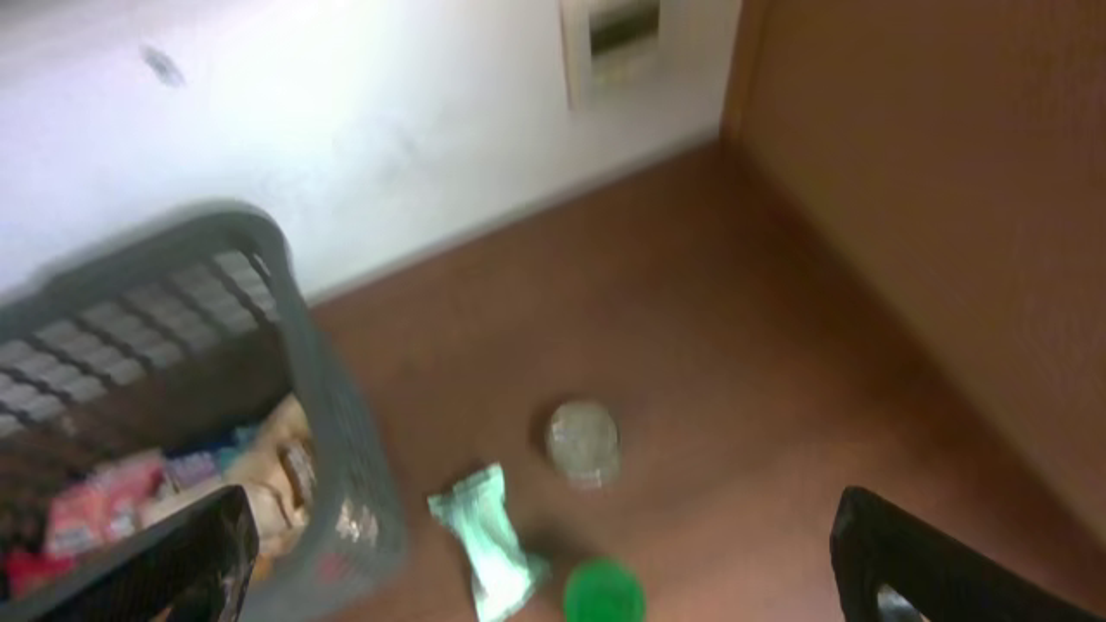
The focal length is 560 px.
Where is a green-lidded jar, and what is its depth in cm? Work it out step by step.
Pixel: (605, 595)
Opposite edges: (565, 590), (643, 590)
Apparent size = 643 − 565 = 78 px
Actual size ≈ 7.1 cm
Distance from the camera = focal length × actual size ÷ apparent size = 560 × 7.1 ÷ 78 = 51.0 cm
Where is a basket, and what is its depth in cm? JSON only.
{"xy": [163, 342], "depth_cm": 49.7}
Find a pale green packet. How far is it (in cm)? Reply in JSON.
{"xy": [470, 508], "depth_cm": 52.3}
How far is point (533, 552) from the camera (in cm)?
54.3
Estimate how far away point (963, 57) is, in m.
0.448
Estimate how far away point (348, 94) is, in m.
0.523
